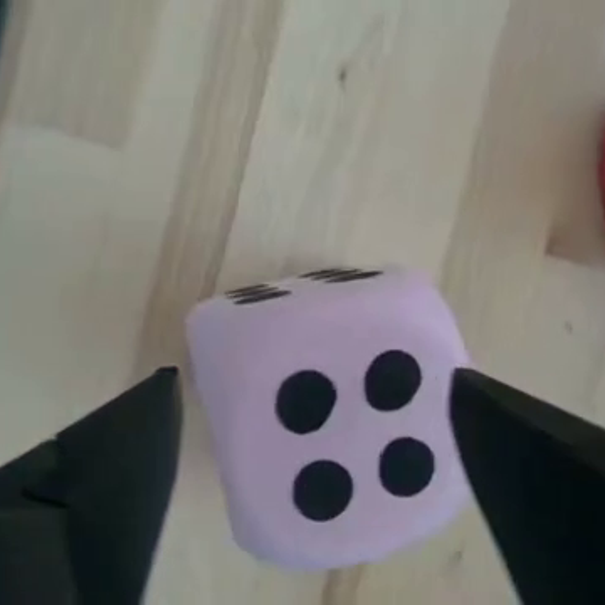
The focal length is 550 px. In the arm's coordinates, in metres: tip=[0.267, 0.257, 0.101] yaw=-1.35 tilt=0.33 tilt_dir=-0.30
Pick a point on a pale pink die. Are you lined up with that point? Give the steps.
Pale pink die: at (325, 328)
Going straight down, the gripper lands at: (285, 357)
Gap right in the picture: about 0.011 m
Gap up in the picture: about 0.008 m
Picture right, in the arm's axes = (cos(yaw), sin(yaw)) = (cos(-1.35), sin(-1.35)) = (0.219, -0.976)
Picture up, in the arm's axes = (-sin(yaw), cos(yaw)) = (0.976, 0.219)
Move = gap right * picture right + gap up * picture up = 0.011 * (0.219, -0.976) + 0.008 * (0.976, 0.219) = (0.010, -0.009) m
Goal = tip + move = (0.267, 0.257) + (0.010, -0.009) = (0.277, 0.248) m
Distance to move = sqrt(0.010^2 + (-0.009)^2) = 0.013 m
Lined up (within 0.02 m)? 0.013 < 0.02, so yes
